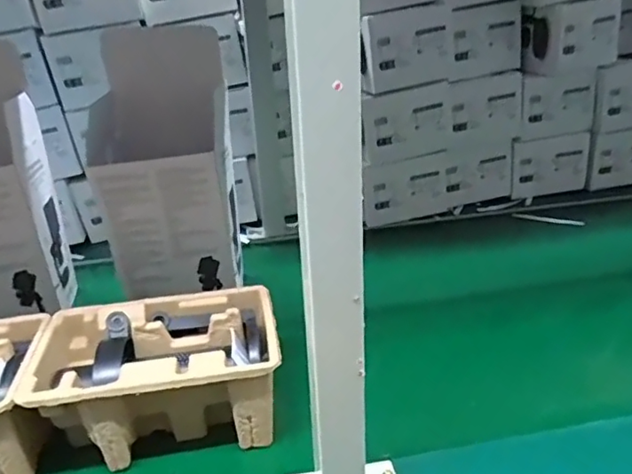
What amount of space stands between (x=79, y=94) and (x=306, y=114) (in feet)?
2.253

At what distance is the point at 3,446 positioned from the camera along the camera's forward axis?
486 millimetres

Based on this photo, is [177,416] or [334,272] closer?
[334,272]

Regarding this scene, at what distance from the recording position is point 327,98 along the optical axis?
32.8 cm

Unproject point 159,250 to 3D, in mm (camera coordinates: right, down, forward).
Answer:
(-203, 18, 708)

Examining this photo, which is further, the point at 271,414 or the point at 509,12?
the point at 509,12

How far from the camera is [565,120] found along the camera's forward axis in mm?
1011

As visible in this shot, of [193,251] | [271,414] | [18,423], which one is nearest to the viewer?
[18,423]

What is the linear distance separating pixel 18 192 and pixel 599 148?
38.91 inches

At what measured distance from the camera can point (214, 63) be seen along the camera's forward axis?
721 millimetres

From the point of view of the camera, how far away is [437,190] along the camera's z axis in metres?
0.977

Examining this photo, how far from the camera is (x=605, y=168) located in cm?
105.5

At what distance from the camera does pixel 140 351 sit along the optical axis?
569 mm

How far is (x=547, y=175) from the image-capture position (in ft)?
3.428

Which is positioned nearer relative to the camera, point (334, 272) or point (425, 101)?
point (334, 272)

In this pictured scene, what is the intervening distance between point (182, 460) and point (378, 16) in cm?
68.4

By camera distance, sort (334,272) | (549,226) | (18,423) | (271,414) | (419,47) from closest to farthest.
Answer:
(334,272) < (18,423) < (271,414) < (419,47) < (549,226)

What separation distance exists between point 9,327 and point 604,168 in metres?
1.027

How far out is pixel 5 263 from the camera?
69.9 cm

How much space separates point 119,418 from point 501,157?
2.623ft

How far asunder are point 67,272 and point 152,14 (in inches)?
17.35

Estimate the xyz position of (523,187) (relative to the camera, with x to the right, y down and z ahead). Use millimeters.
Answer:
(396, -94, 1045)

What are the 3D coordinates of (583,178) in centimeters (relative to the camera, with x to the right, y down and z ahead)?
(51.8, -11.2, 105.8)
